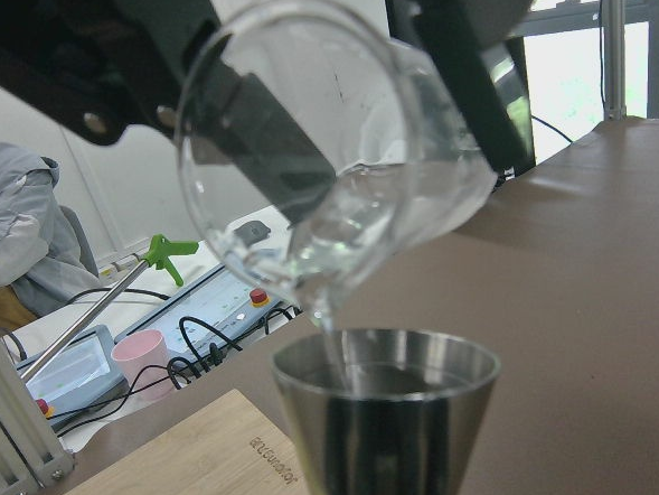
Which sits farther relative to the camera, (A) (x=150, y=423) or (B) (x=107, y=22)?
(A) (x=150, y=423)

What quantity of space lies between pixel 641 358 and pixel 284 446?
1.089 ft

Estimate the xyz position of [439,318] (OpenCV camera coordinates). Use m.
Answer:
(0.127, 0.082, 0.599)

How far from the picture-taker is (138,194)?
2.449m

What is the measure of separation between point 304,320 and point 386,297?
0.109 meters

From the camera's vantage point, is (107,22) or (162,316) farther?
(162,316)

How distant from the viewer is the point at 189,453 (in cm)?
47.2

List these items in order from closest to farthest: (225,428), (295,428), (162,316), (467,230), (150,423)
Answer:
(295,428)
(225,428)
(150,423)
(467,230)
(162,316)

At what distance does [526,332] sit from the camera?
1.778 ft

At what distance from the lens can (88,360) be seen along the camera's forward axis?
84.4cm

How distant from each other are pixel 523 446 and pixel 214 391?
0.322 metres

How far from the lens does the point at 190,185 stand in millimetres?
144

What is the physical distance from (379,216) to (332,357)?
0.036 metres

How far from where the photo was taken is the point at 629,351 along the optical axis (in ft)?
1.580

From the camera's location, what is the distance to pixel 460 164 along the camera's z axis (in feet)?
0.494

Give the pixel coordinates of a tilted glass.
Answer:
(333, 167)

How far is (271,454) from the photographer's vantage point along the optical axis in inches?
17.60

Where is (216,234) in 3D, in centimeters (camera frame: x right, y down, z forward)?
(-3.2, -0.4, 15.0)
